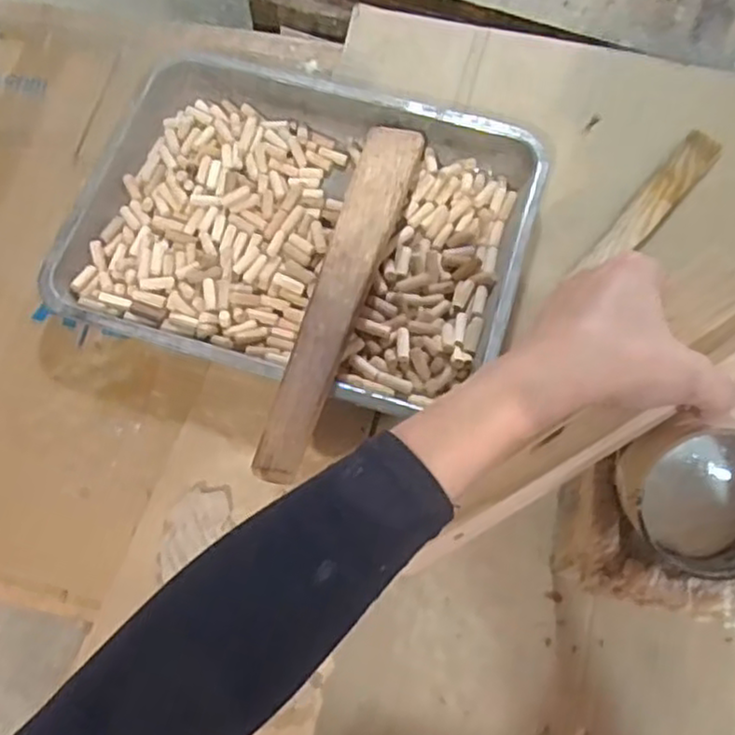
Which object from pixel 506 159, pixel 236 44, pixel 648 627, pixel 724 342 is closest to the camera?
pixel 724 342

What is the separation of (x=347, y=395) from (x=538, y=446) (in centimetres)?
21.5

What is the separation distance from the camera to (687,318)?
1.131 feet

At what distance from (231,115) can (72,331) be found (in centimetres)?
26.7

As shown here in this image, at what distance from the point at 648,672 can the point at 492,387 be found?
13.98 inches

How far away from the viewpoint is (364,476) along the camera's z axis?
0.960 ft

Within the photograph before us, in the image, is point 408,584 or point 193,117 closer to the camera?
point 408,584

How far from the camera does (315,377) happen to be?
537 millimetres

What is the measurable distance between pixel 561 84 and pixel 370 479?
589 mm

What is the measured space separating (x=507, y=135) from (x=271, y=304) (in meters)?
0.267

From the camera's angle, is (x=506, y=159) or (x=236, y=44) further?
(x=236, y=44)

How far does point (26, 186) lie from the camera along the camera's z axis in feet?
2.377

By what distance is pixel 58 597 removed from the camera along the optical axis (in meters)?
0.569

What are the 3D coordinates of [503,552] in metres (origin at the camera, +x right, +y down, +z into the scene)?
(0.107, 0.147, 0.560)

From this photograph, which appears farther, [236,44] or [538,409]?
[236,44]

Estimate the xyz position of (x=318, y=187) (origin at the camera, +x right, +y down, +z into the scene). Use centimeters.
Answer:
(-4.8, -17.6, 69.2)

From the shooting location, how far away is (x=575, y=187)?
68.5 cm

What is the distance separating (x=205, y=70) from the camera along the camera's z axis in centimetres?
70.8

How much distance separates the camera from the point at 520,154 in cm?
67.3

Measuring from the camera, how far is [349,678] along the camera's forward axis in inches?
21.09

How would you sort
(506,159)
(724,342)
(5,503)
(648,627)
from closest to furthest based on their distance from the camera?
(724,342) → (648,627) → (5,503) → (506,159)

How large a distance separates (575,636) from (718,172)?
0.459m

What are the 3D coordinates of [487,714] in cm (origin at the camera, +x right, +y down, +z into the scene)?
(8.9, 25.7, 52.4)
